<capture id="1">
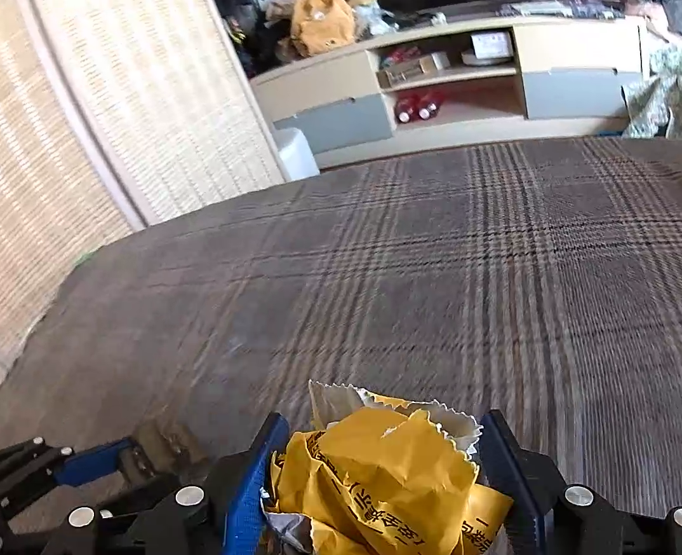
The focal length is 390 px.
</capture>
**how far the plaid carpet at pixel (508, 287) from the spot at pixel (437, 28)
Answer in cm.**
127.2 cm

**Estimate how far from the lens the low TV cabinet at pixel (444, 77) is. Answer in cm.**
124.6 cm

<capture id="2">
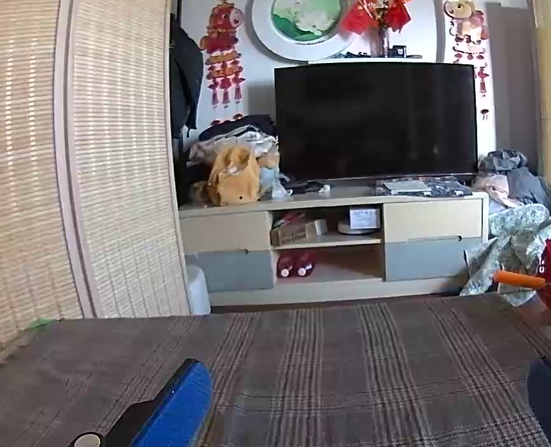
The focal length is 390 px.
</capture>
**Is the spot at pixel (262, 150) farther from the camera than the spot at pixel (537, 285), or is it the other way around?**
The spot at pixel (262, 150)

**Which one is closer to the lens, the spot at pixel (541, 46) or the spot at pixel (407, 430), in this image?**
The spot at pixel (407, 430)

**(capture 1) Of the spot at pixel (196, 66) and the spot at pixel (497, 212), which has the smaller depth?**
The spot at pixel (497, 212)

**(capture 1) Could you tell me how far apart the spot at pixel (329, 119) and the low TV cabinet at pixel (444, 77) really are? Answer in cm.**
45.6 cm

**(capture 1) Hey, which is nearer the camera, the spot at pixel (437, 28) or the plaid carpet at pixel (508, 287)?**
The plaid carpet at pixel (508, 287)

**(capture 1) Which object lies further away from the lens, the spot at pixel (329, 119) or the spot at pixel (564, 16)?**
The spot at pixel (329, 119)

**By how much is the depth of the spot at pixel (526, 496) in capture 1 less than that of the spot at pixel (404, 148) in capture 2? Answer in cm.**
188.1 cm

